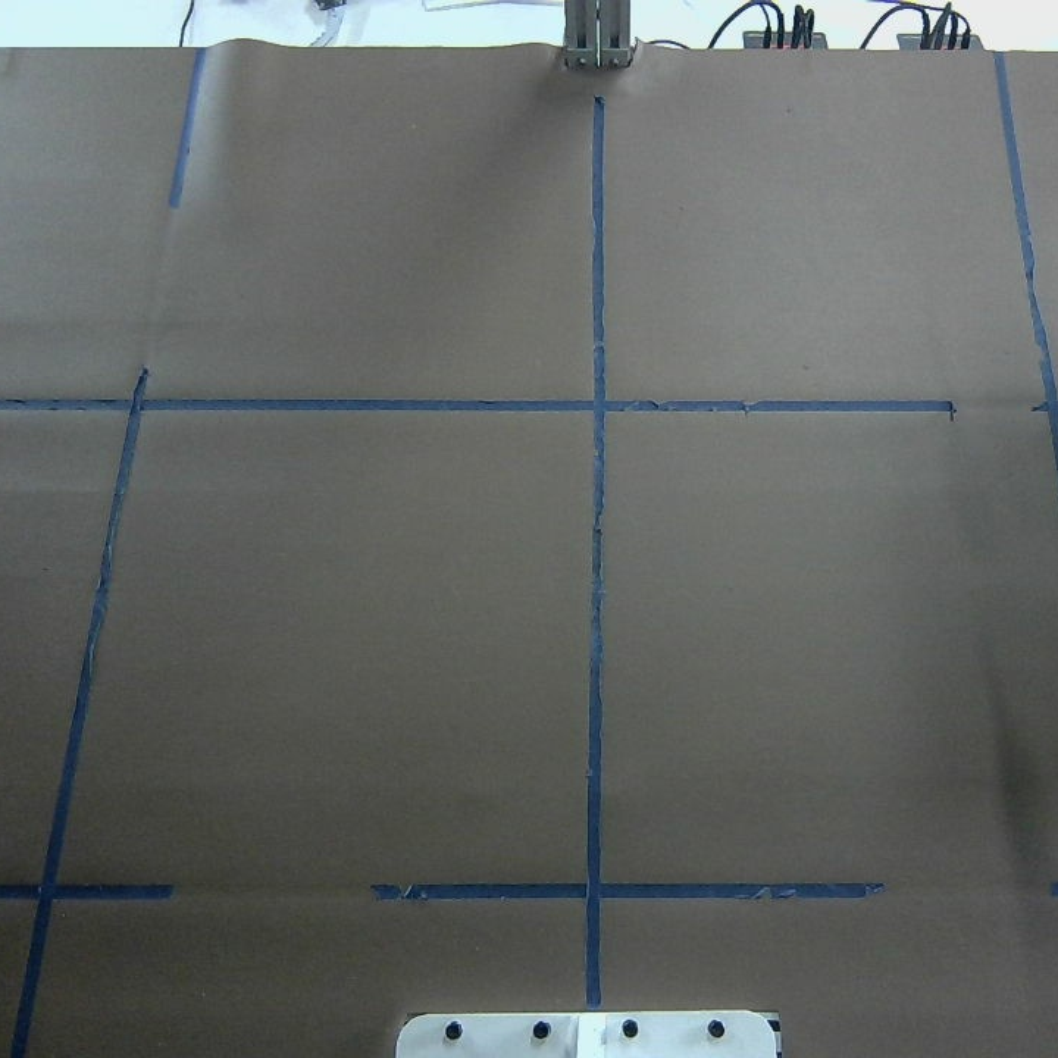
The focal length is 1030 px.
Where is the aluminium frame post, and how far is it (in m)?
(597, 33), 0.993 m
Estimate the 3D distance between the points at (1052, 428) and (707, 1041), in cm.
57.3
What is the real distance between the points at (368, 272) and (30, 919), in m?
0.588
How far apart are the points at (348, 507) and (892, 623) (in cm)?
45.8
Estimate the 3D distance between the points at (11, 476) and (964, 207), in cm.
88.7
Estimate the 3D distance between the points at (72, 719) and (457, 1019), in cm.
37.6
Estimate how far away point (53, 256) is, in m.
0.943
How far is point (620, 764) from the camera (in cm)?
78.9
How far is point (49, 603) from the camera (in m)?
0.828
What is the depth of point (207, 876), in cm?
75.7
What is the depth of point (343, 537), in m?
0.853
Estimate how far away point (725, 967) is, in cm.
73.8
